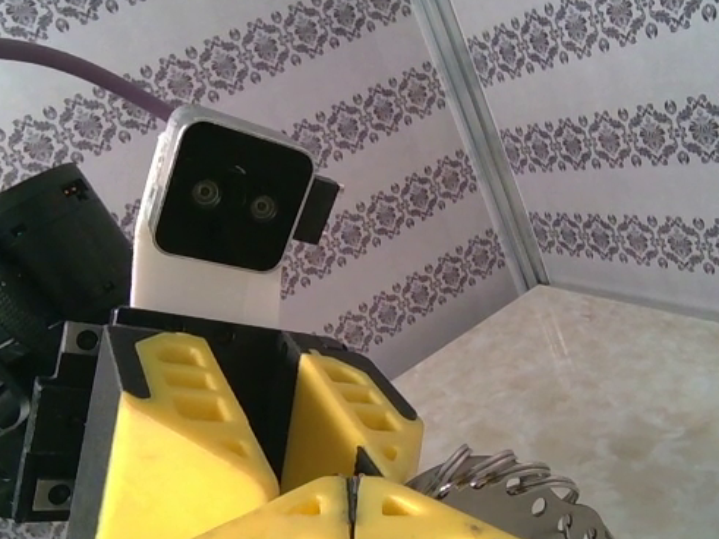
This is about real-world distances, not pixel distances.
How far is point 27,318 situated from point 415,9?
73.4cm

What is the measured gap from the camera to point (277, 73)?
754mm

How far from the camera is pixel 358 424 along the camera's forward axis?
13.9cm

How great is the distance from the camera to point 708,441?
0.484 meters

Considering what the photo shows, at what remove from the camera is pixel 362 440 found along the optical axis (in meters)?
0.133

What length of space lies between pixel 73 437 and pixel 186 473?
0.072m

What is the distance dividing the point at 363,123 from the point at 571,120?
0.272 m

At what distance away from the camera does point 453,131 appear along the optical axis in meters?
0.863

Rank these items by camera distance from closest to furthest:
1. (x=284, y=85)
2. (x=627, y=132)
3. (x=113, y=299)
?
(x=113, y=299) < (x=627, y=132) < (x=284, y=85)

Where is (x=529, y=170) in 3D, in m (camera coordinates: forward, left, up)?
(0.838, -0.244, 0.142)

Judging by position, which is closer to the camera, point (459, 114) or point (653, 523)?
point (653, 523)

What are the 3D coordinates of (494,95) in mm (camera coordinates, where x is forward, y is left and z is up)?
(825, -190, 245)

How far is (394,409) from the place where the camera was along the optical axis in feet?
0.507

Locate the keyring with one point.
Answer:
(551,511)

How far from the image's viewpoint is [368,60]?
2.624 feet

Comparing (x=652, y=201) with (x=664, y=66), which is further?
(x=652, y=201)

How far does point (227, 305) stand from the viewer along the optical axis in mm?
188

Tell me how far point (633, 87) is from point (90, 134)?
24.18 inches
